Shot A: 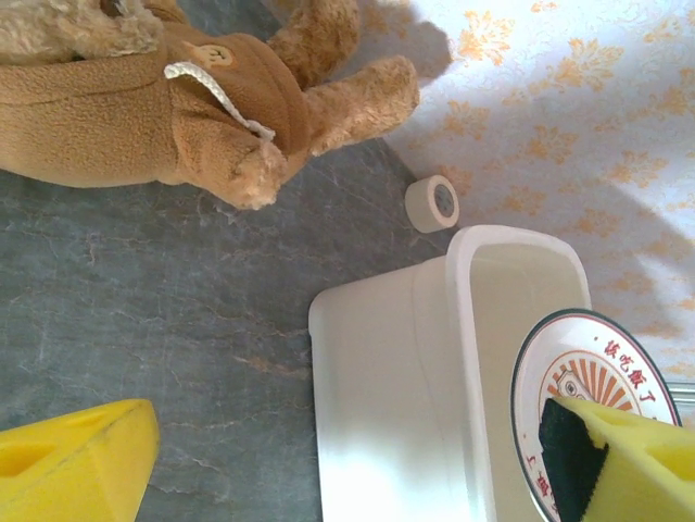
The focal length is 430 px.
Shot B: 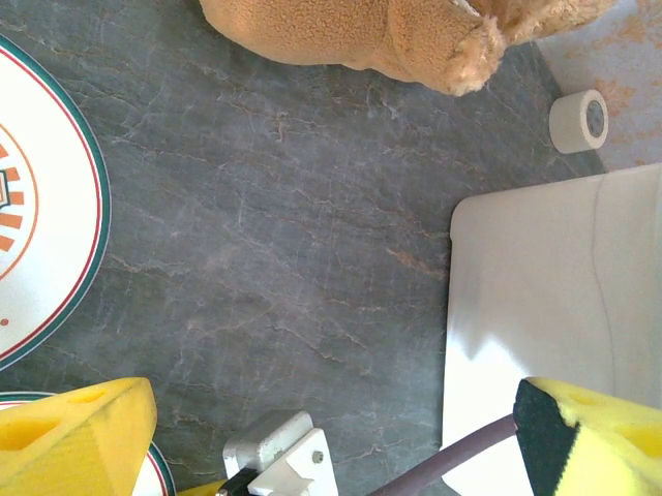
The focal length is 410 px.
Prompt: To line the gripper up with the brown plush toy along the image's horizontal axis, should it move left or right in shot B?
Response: right

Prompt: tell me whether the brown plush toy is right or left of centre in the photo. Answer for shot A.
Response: left

